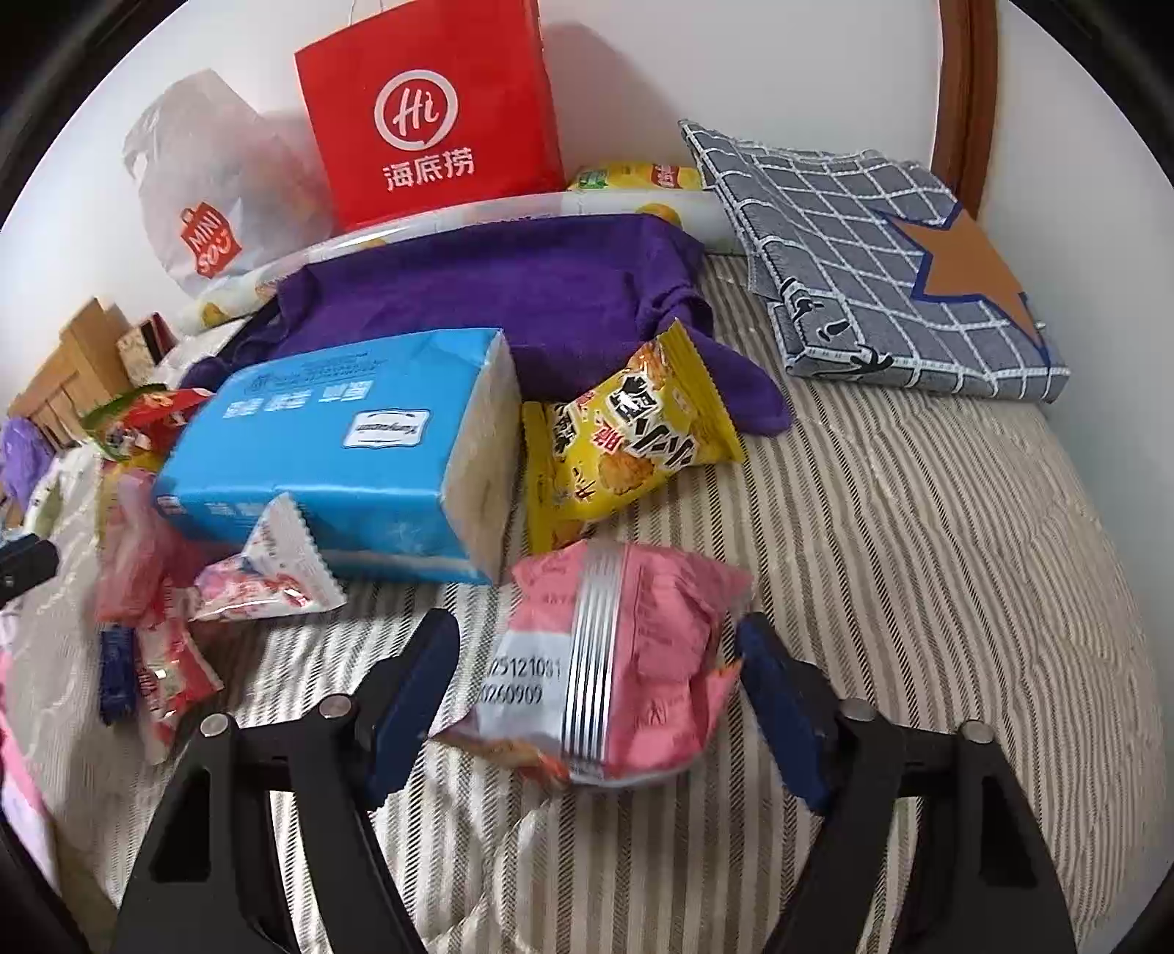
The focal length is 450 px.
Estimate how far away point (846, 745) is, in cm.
6.0
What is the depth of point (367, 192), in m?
0.33
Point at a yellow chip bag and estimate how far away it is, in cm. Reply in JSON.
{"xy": [596, 452], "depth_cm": 14.9}
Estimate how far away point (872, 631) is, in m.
0.13
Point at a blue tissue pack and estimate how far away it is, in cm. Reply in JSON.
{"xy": [389, 439], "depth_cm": 12.2}
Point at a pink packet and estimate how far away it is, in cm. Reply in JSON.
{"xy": [605, 684], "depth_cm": 8.5}
